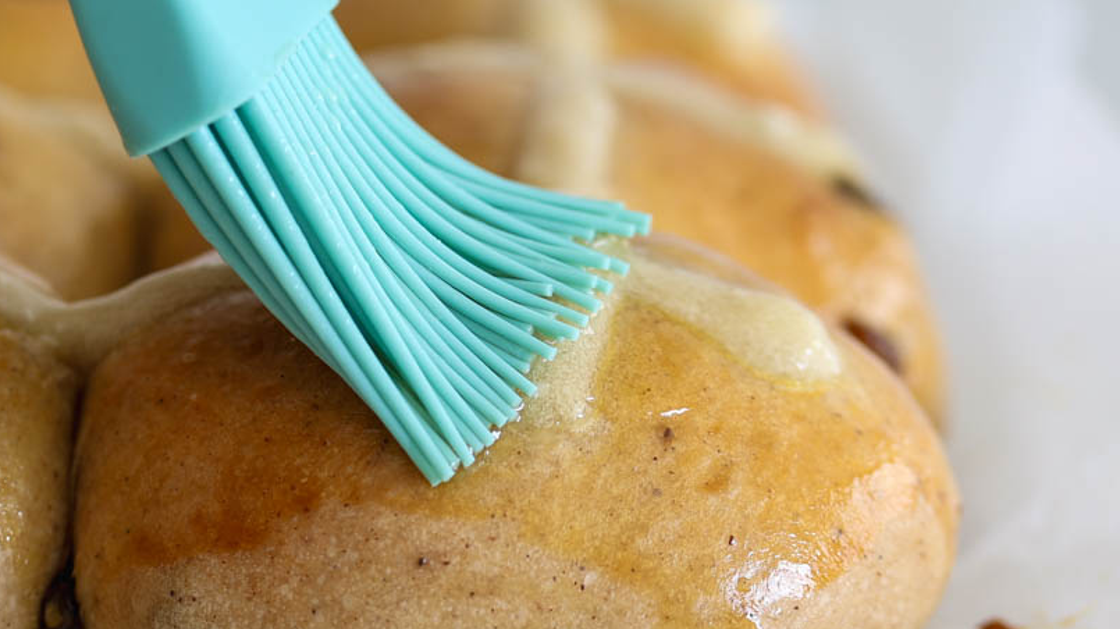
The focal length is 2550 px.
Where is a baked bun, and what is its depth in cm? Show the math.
Position in the image: (516, 568)
Edges: (82, 582), (950, 508)
Span in pixels = sqrt((950 - 82)^2 + (582 - 508)^2) = 871 px
Real span ≈ 8.1 cm
Depth = focal length * real span / span in pixels = 2550 * 8.1 / 871 = 23.7 cm
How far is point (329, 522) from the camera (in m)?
0.234
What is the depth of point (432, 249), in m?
0.241
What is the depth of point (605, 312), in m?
0.245
